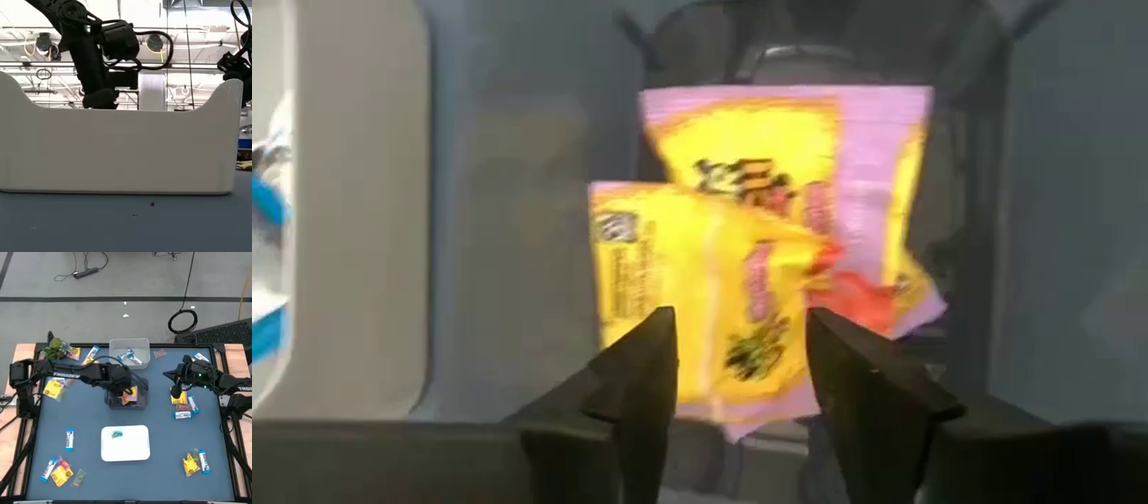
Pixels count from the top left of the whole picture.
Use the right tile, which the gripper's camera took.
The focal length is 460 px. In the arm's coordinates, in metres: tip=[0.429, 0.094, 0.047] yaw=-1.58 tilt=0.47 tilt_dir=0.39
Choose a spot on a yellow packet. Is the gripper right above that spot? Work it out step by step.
Yellow packet: at (714, 315)
Spot straight below the gripper: (753, 329)
Error right in the picture ≈ -0.011 m
Error up in the picture ≈ 0.004 m
Picture right, in the arm's axes = (cos(yaw), sin(yaw)) = (cos(-1.58), sin(-1.58)) = (-0.009, -1.000)
Picture up, in the arm's axes = (-sin(yaw), cos(yaw)) = (1.000, -0.009)
Move = error right · picture right + error up · picture up = -0.011 · (-0.009, -1.000) + 0.004 · (1.000, -0.009) = (0.004, 0.011) m
New position = tip + move = (0.429, 0.094) + (0.004, 0.011) = (0.433, 0.105) m
Distance to move = √(0.004² + 0.011²) = 0.012 m
Lined up (within 0.02 m)? 0.012 < 0.02, so yes
